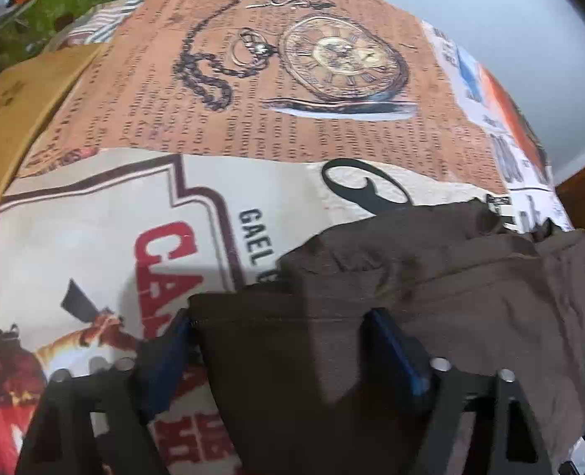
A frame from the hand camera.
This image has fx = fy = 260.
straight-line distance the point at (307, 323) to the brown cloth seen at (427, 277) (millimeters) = 60
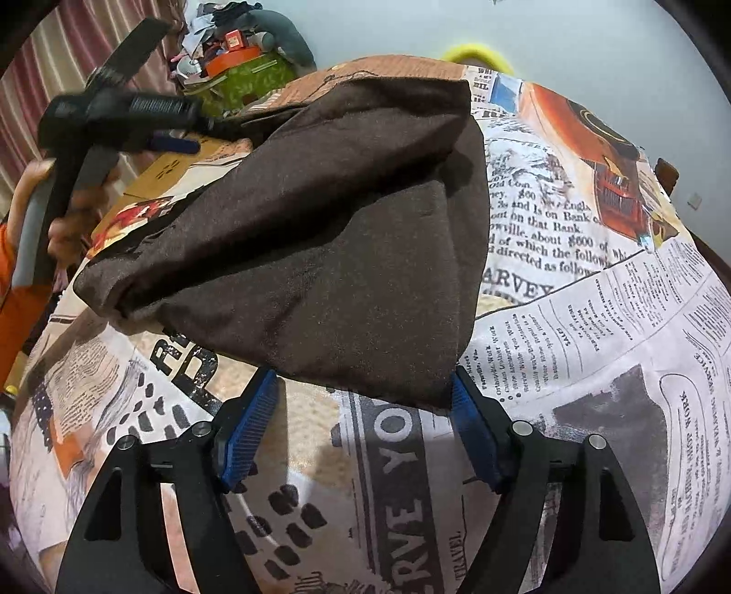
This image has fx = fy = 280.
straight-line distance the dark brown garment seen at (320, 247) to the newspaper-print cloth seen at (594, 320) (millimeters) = 137
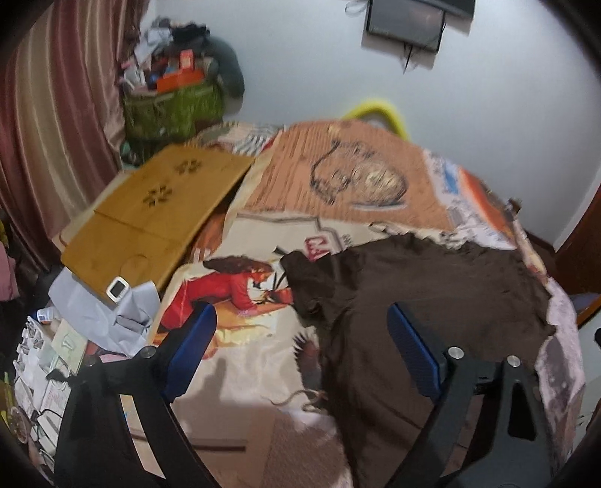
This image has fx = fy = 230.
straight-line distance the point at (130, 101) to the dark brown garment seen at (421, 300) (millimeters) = 1644
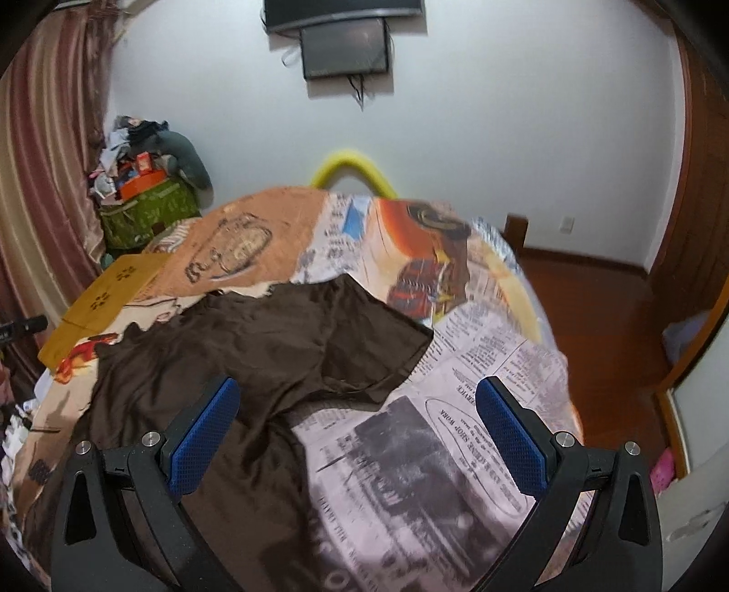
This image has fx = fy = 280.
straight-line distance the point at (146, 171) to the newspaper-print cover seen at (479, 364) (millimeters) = 1702
